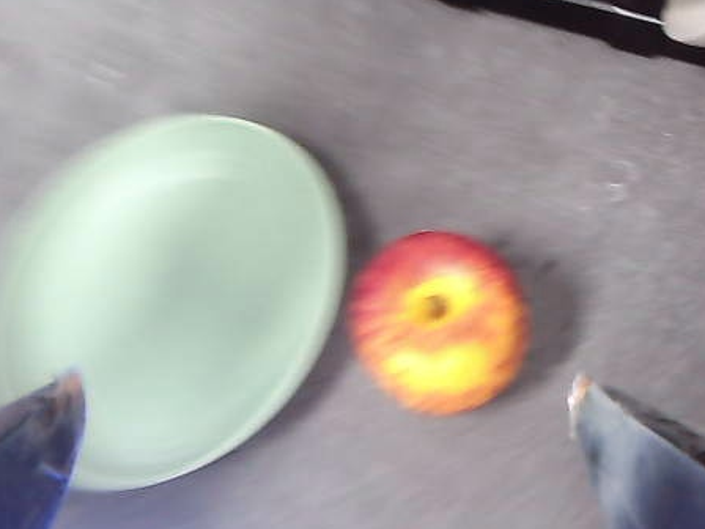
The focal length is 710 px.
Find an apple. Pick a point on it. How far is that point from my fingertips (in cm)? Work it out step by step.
Where the fingertips would meet: at (333, 394), depth ≈ 13.4 cm
Apple: at (438, 310), depth ≈ 27.4 cm
Ahead = object depth − fingertip depth = 27.4 − 13.4 = 14.0 cm
Right of the fingertips ≈ 4.1 cm
Down from the fingertips ≈ -0.5 cm
Straight-line distance = √(ahead² + right² + down²) = √(14.0² + 4.1² + (-0.5)²) = 14.6 cm
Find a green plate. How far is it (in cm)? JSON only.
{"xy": [172, 268], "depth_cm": 38.8}
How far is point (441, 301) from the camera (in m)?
0.273
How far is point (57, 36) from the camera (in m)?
0.499
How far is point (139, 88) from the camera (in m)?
0.454
